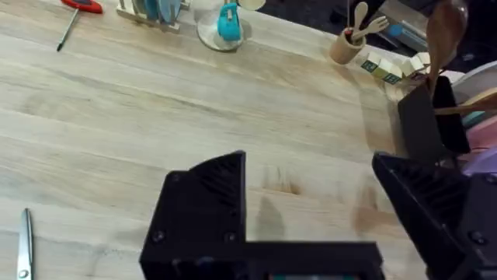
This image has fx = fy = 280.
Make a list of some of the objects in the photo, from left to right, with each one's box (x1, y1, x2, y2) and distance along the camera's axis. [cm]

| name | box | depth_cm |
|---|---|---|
| silver scissors | [17, 208, 33, 280] | 40.9 |
| wooden cup | [329, 27, 367, 65] | 63.5 |
| wooden spoon | [353, 2, 368, 34] | 59.5 |
| white toy block | [361, 52, 381, 72] | 65.4 |
| black utensil holder | [398, 76, 470, 164] | 51.5 |
| wooden spoon | [426, 0, 467, 98] | 46.2 |
| wooden spoon | [435, 88, 497, 115] | 47.1 |

